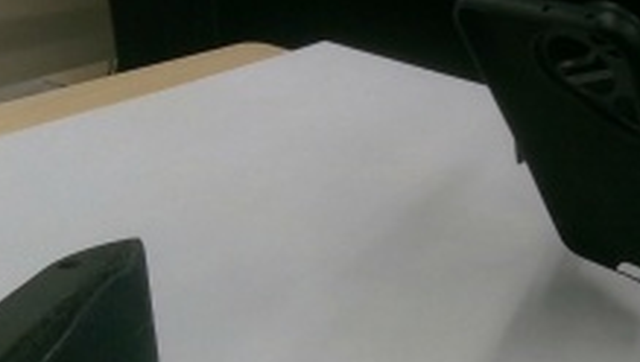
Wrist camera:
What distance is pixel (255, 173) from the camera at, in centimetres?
42.7 centimetres
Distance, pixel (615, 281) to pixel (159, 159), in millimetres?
296 millimetres
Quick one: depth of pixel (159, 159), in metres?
0.436 metres
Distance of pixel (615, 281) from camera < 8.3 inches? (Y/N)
N
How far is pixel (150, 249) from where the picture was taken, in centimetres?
34.1 centimetres
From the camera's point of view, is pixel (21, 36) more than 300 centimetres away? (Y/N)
N
